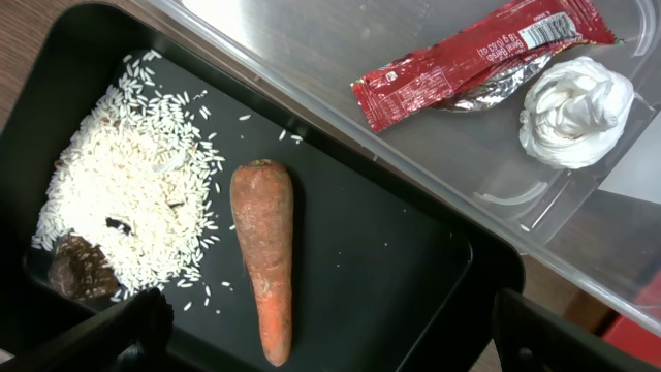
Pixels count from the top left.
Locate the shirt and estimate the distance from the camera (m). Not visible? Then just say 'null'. null
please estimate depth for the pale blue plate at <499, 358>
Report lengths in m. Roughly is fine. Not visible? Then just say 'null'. null
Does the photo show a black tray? yep
